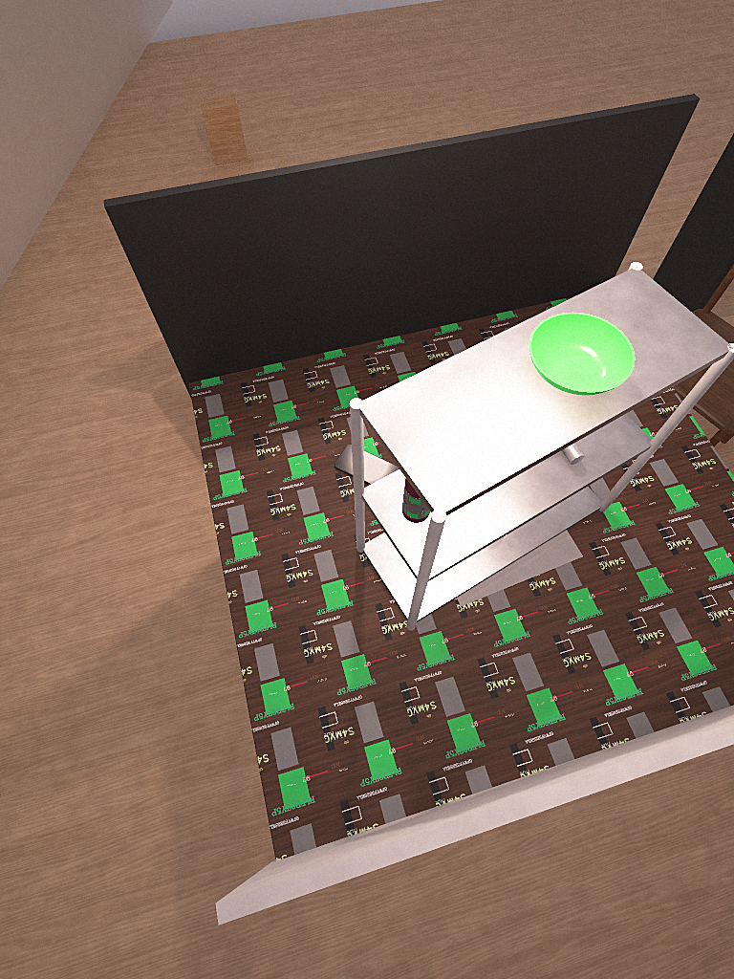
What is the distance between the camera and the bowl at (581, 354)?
approx. 31 inches

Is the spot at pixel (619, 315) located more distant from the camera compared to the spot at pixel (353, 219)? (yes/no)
no

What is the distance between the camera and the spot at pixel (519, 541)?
approx. 47 inches

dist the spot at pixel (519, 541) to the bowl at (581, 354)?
approx. 20 inches

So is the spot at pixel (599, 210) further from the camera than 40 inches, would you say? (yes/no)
yes

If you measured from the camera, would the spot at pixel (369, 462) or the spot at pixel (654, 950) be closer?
the spot at pixel (369, 462)

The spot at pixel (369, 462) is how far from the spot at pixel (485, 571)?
approx. 14 inches

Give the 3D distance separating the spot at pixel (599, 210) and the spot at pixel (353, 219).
approx. 24 inches

